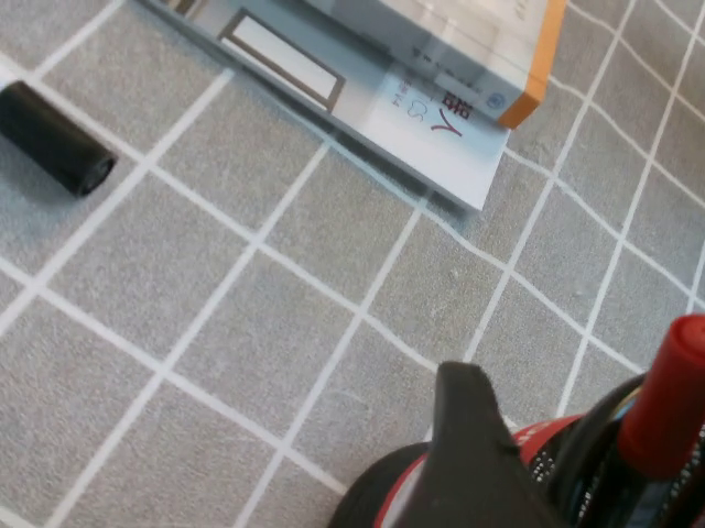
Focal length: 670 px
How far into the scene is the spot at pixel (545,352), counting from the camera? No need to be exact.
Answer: 0.23m.
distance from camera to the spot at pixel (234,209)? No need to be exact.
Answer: 0.20m.
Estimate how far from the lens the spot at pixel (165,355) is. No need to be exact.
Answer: 0.18m.
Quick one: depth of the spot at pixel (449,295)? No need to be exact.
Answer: 0.22m.
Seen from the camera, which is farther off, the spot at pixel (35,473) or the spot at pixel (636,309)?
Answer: The spot at pixel (636,309).
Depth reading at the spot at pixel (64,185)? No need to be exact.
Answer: 0.18m.
